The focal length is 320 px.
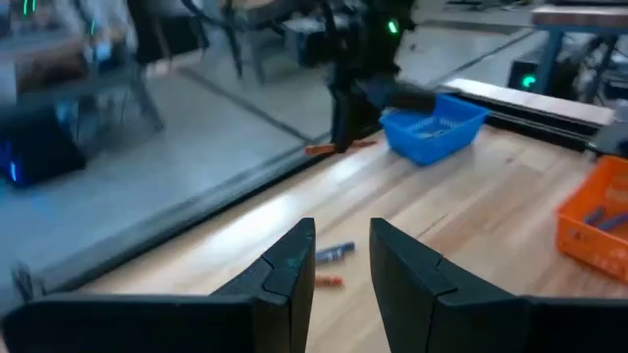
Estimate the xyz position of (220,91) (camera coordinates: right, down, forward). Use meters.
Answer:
(-1.072, -0.980, 3.554)

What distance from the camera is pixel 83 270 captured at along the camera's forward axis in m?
0.404

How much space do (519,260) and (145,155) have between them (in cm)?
275.5

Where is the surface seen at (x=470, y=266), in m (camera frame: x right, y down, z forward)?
(0.177, 0.100, 0.362)

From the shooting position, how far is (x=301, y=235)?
88mm

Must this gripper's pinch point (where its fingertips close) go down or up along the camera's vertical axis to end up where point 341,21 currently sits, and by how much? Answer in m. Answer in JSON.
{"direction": "up", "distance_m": 0.167}

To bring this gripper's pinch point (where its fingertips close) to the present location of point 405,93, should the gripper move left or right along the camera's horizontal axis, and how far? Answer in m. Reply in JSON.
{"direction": "right", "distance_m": 0.060}

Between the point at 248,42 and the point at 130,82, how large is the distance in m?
1.255

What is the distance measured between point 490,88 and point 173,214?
180.3 centimetres

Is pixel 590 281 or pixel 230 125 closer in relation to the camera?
pixel 590 281

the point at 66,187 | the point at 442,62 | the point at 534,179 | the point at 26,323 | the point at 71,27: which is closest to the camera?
the point at 26,323

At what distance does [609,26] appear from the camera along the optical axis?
46.03 inches

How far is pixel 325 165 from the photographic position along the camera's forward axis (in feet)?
1.852

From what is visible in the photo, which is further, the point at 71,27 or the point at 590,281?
the point at 71,27

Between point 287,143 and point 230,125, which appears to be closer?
point 287,143

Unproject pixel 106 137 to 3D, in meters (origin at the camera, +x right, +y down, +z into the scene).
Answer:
(-1.944, -0.384, 2.926)

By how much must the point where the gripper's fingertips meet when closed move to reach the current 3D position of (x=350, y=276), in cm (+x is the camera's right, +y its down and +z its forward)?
(3.0, 9.4, 26.0)

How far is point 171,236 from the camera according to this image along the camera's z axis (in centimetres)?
45.0

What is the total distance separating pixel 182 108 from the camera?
3.300m

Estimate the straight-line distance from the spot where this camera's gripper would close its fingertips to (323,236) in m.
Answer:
0.321

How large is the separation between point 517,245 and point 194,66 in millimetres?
4871

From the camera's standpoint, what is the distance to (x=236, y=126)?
2.813 m

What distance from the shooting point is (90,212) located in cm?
204.2

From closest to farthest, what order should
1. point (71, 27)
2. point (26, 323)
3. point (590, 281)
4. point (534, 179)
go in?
point (26, 323) → point (590, 281) → point (534, 179) → point (71, 27)

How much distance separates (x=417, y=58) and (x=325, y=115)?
5.102 feet

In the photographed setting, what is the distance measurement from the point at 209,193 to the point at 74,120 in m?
1.735

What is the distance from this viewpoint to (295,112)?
9.482 ft
